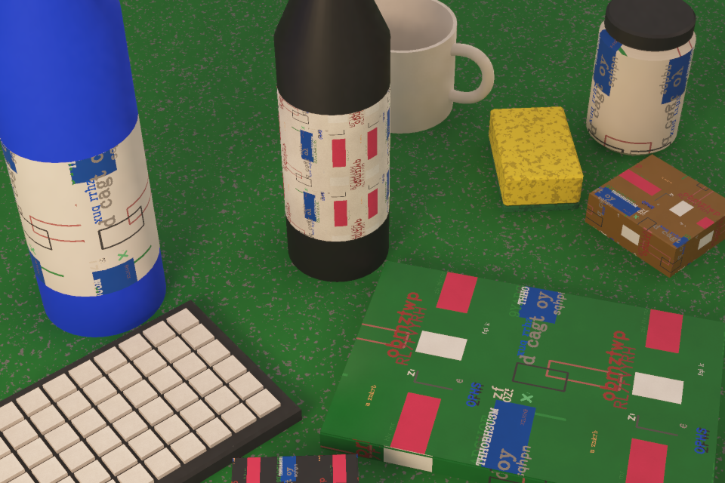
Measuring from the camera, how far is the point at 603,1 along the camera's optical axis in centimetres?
117.4

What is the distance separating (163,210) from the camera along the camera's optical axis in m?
0.951

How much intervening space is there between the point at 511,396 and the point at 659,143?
0.996ft

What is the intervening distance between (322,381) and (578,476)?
0.183 m

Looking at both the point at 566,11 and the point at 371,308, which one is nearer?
the point at 371,308

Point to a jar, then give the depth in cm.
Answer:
(640,75), 93.9 cm

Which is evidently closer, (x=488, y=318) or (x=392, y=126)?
(x=488, y=318)

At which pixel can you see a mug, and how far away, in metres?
(427, 67), 0.983 metres

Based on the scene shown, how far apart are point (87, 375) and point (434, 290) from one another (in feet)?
0.803

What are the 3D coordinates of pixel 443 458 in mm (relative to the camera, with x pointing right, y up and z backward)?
(50, -134, -751)

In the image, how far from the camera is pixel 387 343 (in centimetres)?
82.3

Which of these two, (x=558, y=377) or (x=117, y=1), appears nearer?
(x=117, y=1)

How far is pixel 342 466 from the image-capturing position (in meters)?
0.722

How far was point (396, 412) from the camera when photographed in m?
0.779

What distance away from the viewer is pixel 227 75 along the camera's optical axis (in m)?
1.087

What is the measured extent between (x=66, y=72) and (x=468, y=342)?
1.039 ft

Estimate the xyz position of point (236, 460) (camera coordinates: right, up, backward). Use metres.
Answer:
(-0.075, -0.131, -0.726)

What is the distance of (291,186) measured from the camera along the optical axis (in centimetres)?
84.8

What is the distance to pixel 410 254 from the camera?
91.1cm
